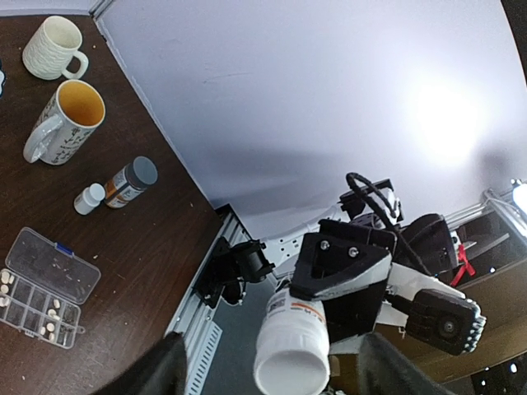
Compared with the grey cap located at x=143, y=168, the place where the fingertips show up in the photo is lower.
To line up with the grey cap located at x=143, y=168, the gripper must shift left.
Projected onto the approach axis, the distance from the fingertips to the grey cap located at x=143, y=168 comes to 13.1 inches.
